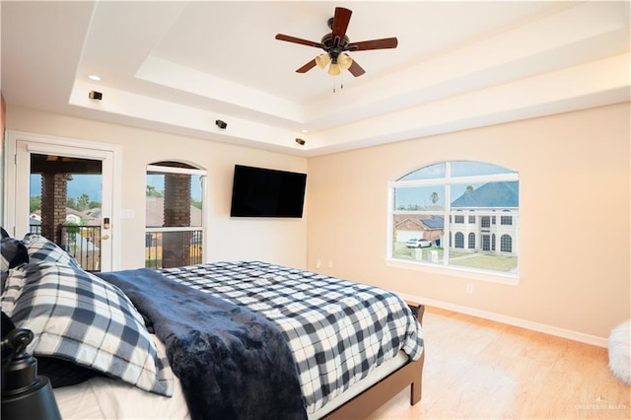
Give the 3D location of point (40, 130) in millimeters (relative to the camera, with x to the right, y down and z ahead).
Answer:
(-2945, -851, 3441)

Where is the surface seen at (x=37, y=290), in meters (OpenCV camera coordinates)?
(-0.88, 0.25, 1.02)

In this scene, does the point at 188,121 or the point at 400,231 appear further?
the point at 400,231

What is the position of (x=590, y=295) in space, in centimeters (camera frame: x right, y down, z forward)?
(275, 85, 321)

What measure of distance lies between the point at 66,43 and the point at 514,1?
317 centimetres

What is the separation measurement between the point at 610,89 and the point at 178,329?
148 inches

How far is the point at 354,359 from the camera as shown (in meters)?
1.67

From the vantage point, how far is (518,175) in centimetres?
369

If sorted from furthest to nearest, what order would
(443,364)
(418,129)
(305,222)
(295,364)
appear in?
(305,222) → (418,129) → (443,364) → (295,364)

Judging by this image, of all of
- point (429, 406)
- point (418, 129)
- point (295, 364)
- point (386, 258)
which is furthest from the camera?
point (386, 258)

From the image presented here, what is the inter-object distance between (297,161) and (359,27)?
331 cm

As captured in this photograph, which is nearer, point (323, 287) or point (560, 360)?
point (323, 287)

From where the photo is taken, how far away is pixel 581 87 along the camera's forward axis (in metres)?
2.89

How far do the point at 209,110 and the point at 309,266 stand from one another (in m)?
3.28

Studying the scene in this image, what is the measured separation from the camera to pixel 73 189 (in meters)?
3.72

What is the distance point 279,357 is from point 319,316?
378 millimetres

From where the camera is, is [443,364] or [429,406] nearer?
[429,406]

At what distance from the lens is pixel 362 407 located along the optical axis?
1.74m

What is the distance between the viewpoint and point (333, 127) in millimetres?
4973

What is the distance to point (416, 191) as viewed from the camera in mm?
4715

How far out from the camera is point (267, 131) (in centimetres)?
491

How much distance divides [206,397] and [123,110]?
3.52 meters

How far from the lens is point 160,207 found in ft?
14.5
